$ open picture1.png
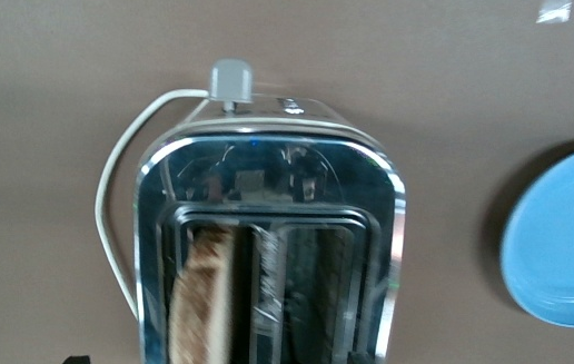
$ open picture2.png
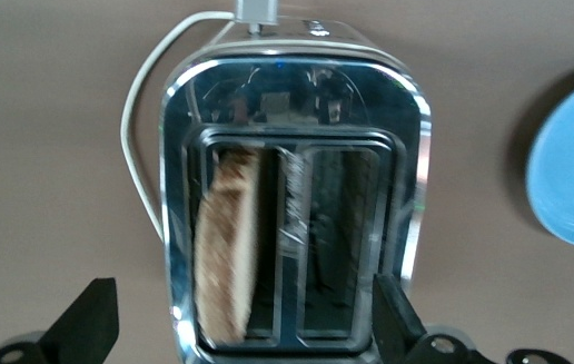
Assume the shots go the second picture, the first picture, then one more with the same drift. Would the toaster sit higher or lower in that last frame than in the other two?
lower
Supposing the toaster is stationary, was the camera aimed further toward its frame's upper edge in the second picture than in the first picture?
no
